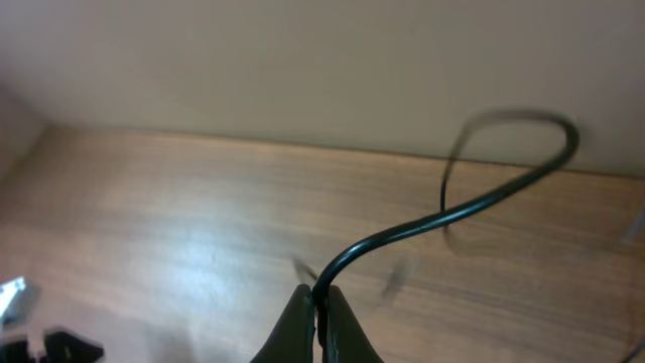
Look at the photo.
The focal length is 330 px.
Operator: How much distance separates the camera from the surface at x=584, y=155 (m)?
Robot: 0.513m
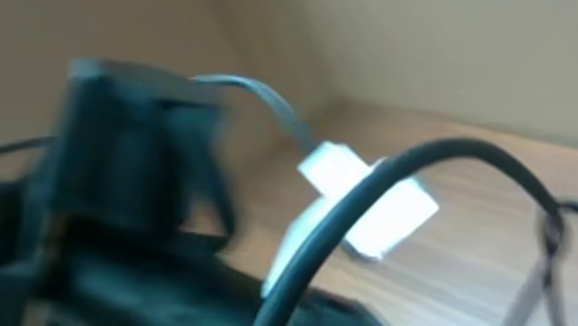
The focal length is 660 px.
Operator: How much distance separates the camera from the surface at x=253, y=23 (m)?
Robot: 1.029m
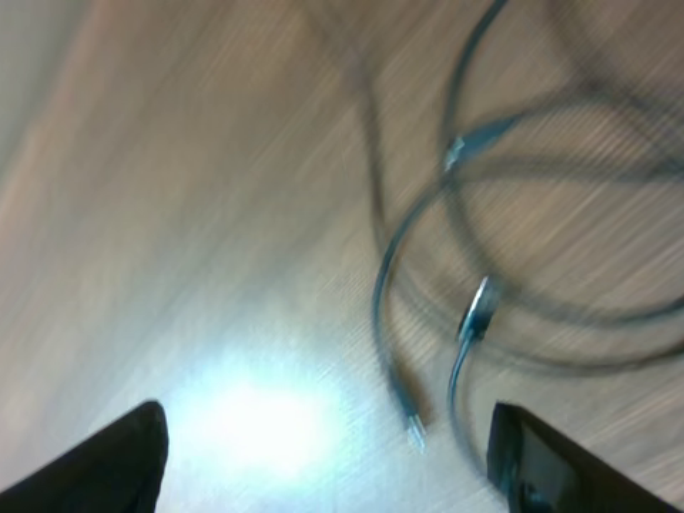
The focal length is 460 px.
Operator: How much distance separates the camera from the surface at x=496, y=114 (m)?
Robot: 0.247m
